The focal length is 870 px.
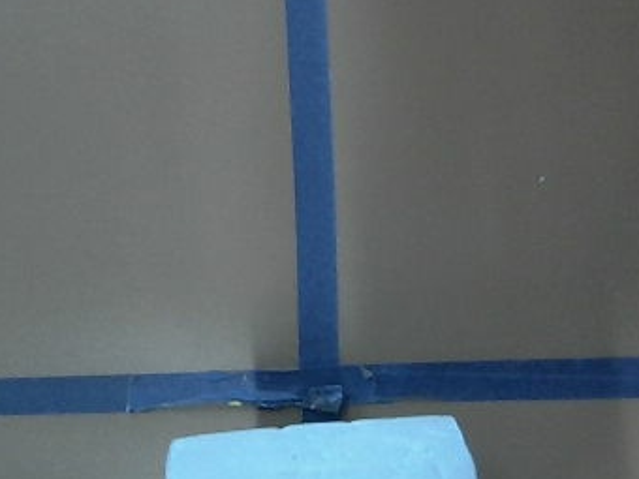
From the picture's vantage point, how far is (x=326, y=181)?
21.8 centimetres

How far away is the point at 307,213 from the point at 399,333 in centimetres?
3.7

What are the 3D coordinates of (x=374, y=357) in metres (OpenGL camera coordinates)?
(0.014, -0.029, -0.218)

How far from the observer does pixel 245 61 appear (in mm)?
219

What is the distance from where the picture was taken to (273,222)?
21.9cm

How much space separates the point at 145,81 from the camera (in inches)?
8.73

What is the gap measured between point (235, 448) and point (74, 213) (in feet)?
0.271

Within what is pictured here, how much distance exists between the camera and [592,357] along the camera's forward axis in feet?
0.698

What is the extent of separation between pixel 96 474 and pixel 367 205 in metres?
0.100

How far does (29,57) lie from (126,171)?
4.0 cm

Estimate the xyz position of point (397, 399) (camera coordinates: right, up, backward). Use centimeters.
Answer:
(1.9, -4.0, -21.8)

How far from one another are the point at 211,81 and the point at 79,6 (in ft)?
0.131

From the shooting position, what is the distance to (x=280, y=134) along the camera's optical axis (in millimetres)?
219

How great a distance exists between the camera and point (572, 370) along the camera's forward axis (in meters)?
0.213

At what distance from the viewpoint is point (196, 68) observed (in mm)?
220

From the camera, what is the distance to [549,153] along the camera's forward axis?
0.213 meters

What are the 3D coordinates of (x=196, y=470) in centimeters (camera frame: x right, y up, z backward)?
(-2.4, -4.5, -16.9)

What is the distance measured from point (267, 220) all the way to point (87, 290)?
51mm
